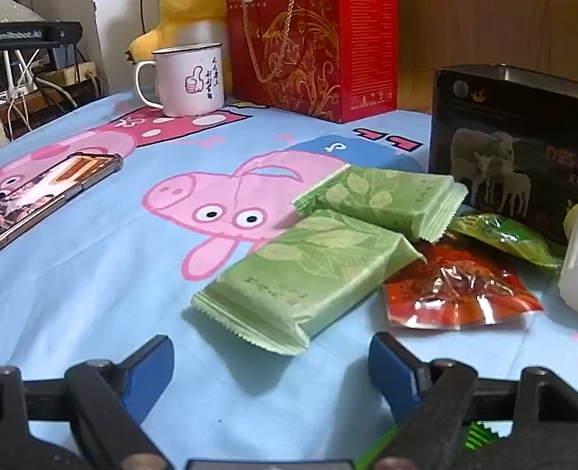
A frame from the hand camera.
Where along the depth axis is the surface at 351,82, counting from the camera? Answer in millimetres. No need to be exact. 425 mm
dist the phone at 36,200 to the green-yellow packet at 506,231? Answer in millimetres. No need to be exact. 333 mm
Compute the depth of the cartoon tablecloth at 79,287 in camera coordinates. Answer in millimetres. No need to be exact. 213 mm
